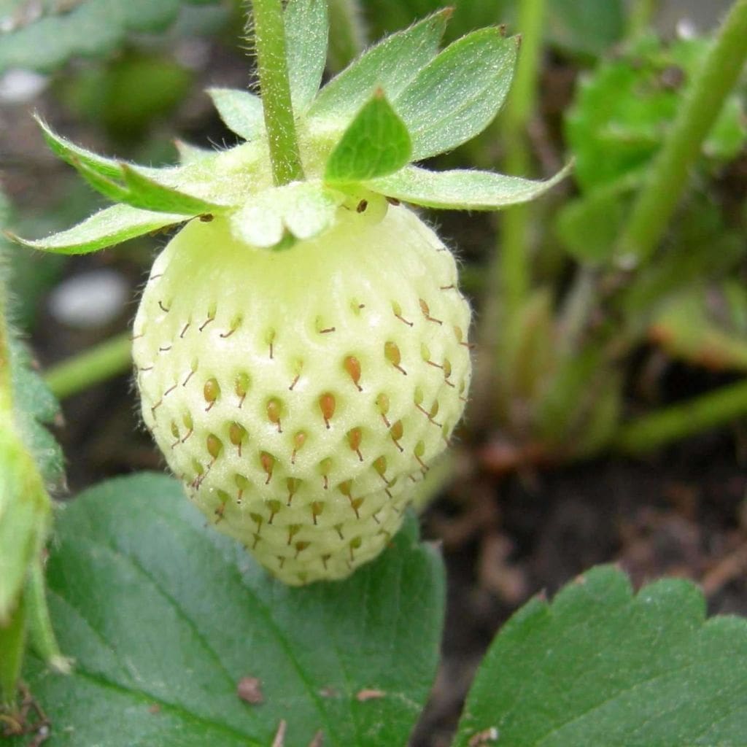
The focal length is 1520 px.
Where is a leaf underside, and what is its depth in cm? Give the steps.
Position in the image: (462, 188)
Edges: (366, 185), (563, 178)
Size in pixels = √((563 − 366)² + (185 − 178)²) = 197 px
Real size ≈ 1.4 cm
Distance = focal length × real size ÷ size in pixels = 1520 × 1.4 ÷ 197 = 10.8 cm
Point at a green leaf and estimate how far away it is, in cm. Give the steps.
Position in the image: (166, 181)
Edges: (50, 146), (256, 184)
Size in pixels = √((256 − 50)² + (184 − 146)²) = 209 px
Real size ≈ 1.5 cm
Distance = focal length × real size ÷ size in pixels = 1520 × 1.5 ÷ 209 = 10.9 cm
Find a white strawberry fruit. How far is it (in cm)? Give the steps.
Position in the image: (304, 382)
Edges: (274, 570), (346, 215)
Size in pixels = √((346 − 274)² + (570 − 215)²) = 362 px
Real size ≈ 2.6 cm
Distance = focal length × real size ÷ size in pixels = 1520 × 2.6 ÷ 362 = 10.9 cm
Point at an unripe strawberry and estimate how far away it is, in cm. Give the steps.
Position in the image: (311, 287)
Edges: (261, 560), (324, 0)
Size in pixels = √((324 − 261)² + (560 − 0)²) = 564 px
Real size ≈ 4.0 cm
Distance = focal length × real size ÷ size in pixels = 1520 × 4.0 ÷ 564 = 10.8 cm
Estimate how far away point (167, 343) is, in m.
0.111
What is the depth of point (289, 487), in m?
0.111
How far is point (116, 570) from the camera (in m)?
0.132
